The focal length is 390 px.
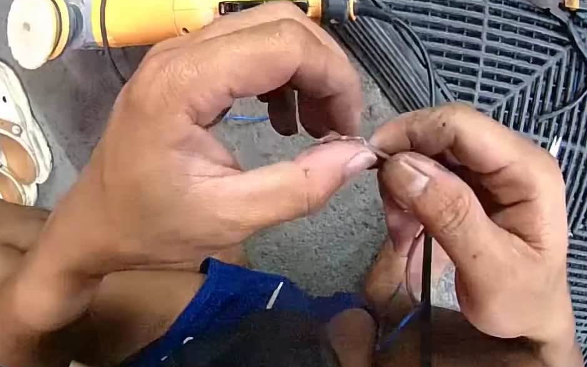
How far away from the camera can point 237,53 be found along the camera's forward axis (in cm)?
10.2

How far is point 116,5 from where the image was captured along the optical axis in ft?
1.239

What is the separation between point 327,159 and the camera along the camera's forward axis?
0.407ft

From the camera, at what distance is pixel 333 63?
4.31 inches

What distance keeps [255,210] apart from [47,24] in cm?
38.5

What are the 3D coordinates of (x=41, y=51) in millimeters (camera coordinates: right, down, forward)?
(-287, -152, 356)

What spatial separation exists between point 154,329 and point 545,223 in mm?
343

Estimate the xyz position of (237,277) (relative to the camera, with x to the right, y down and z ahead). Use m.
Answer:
(-0.059, 0.102, 0.408)

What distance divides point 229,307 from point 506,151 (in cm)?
32.5

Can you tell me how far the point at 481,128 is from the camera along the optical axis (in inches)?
4.79

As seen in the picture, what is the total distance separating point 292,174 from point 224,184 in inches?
0.86

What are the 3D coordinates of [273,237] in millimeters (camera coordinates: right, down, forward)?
(-27, 77, 544)

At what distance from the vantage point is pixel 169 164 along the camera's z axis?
109 millimetres

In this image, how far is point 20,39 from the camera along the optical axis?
35.5 cm

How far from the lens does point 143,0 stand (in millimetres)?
368

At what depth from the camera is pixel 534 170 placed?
0.116 meters
